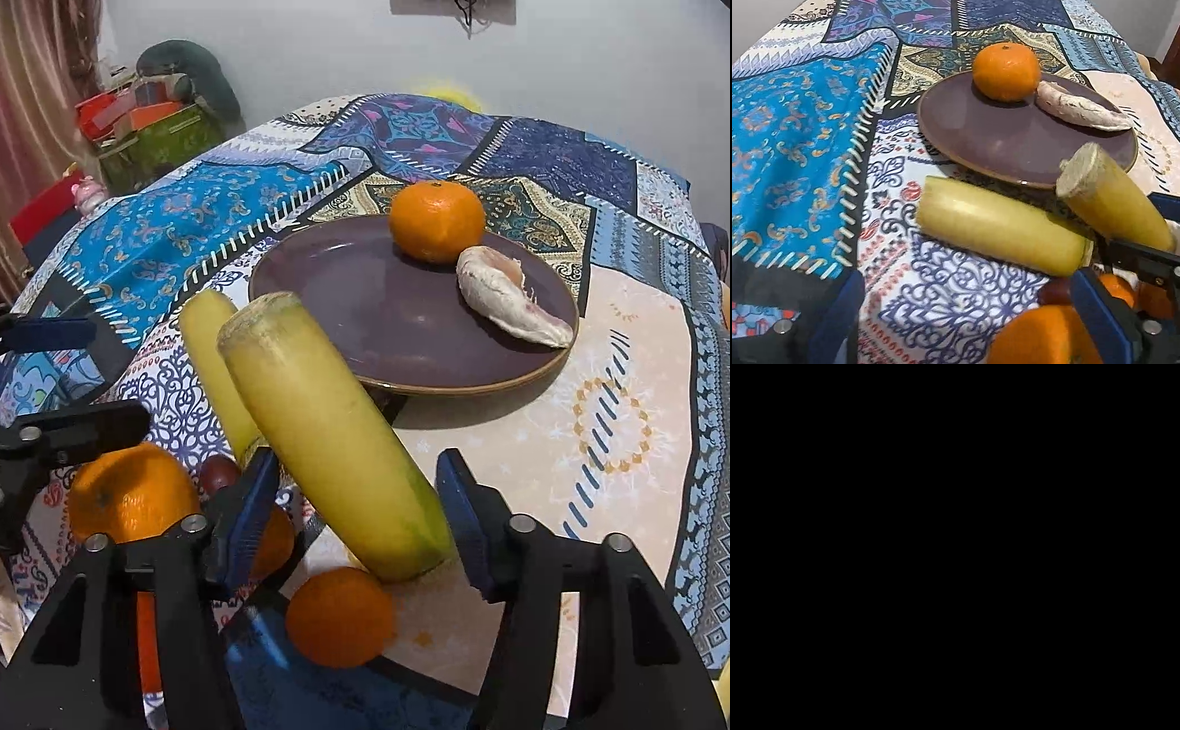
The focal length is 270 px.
Ranking the orange at (1041, 361) and the patchwork cloth at (764, 157) by depth, the farther comes out as the patchwork cloth.
Ranking pixel (1006, 262) and pixel (1147, 113) by depth, the farther comes out as pixel (1147, 113).
Ranking pixel (818, 94) and pixel (971, 300) by depth, the farther comes out as pixel (818, 94).
Ranking pixel (826, 319) and pixel (796, 69) by depth, the farther comes out as pixel (796, 69).
The distance from the camera to pixel (762, 69) is 28.0 cm.
